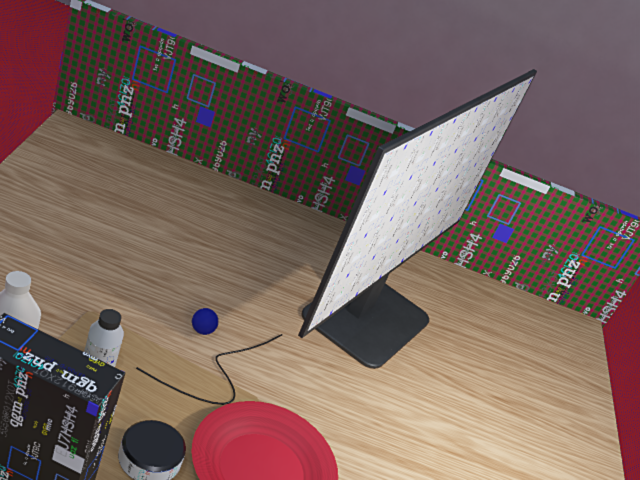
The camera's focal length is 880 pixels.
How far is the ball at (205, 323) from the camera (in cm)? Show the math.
Physical size ≈ 4.1 cm
Edge pixels: (205, 308), (205, 334)
Size in the image = 334 - 308 = 26 px
Depth = focal length × physical size / size in the image = 880 × 4.1 / 26 = 138.8 cm
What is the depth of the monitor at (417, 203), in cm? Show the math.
Physical size ≈ 46.2 cm
Edge pixels: (348, 353), (465, 103)
Size in the image = √((465 - 348)² + (353 - 103)²) = 276 px
Depth = focal length × physical size / size in the image = 880 × 46.2 / 276 = 147.3 cm
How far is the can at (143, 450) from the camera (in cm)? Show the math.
Physical size ≈ 8.6 cm
Edge pixels: (119, 450), (185, 450)
Size in the image = 185 - 119 = 66 px
Depth = focal length × physical size / size in the image = 880 × 8.6 / 66 = 114.7 cm
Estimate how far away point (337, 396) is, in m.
1.392
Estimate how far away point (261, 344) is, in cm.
142.2
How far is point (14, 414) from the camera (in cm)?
100.7
